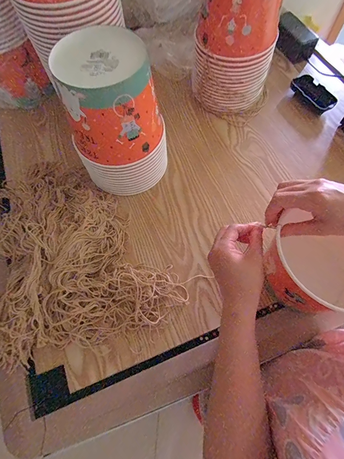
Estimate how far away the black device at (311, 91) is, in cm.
58.4
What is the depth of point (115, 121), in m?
0.365
